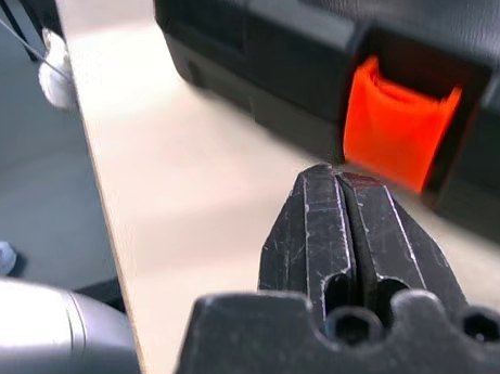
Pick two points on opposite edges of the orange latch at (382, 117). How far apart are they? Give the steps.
True size ≈ 2.9 cm
Endpoints: (349, 104), (440, 141)
Size in pixels = √((440 − 349)² + (141 − 104)²) = 98 px
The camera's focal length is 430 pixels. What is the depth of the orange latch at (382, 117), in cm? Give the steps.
Distance = focal length × true size ÷ size in pixels = 430 × 2.9 ÷ 98 = 12.7 cm
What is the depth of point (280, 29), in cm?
13.1
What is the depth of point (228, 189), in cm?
15.4
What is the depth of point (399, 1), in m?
0.132
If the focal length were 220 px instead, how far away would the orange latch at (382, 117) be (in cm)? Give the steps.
Distance = focal length × true size ÷ size in pixels = 220 × 2.9 ÷ 98 = 6.5 cm
